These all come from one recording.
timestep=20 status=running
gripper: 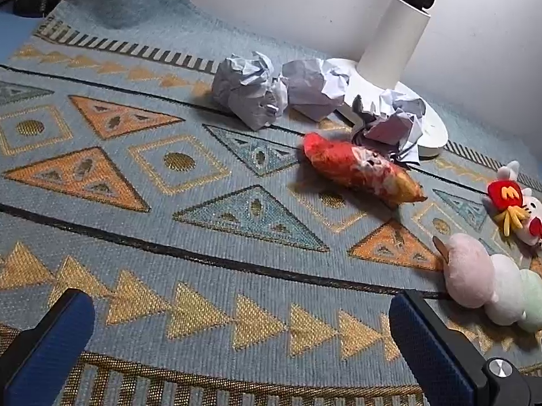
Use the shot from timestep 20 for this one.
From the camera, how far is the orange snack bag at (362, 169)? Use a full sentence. Relative to the camera, the orange snack bag at (362, 169) sits at a depth of 21.2 cm.
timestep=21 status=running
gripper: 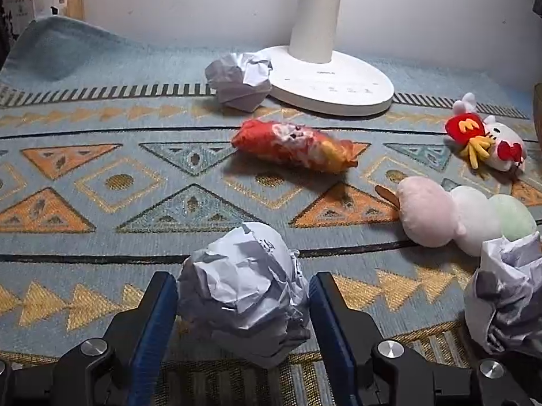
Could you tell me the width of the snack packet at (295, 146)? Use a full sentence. To grasp the snack packet at (295, 146), the gripper must open about 2.7 cm.
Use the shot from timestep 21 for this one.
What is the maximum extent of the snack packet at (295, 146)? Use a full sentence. The physical length of the snack packet at (295, 146) comes to roughly 8.0 cm.
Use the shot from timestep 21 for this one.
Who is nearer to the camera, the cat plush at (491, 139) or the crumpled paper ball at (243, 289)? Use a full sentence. Between the cat plush at (491, 139) and the crumpled paper ball at (243, 289), the one closer to the camera is the crumpled paper ball.
